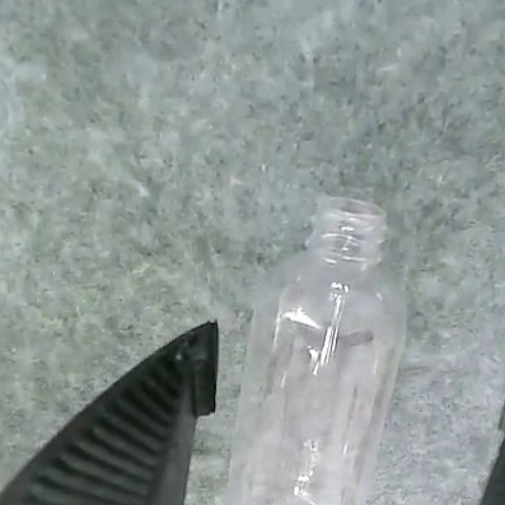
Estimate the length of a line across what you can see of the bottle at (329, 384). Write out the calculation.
Real size ≈ 5.0 cm
Opposite edges: (245, 370), (390, 394)
Apparent size = √((390 − 245)² + (394 − 370)²) = 147 px
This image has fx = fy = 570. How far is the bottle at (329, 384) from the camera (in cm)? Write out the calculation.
Depth = focal length × real size ÷ apparent size = 570 × 5.0 ÷ 147 = 19.4 cm
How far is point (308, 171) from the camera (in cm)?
16.5
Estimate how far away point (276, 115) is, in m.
0.159
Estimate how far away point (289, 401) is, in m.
0.188
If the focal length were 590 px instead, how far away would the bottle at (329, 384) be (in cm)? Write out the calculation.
Depth = focal length × real size ÷ apparent size = 590 × 5.0 ÷ 147 = 20.1 cm
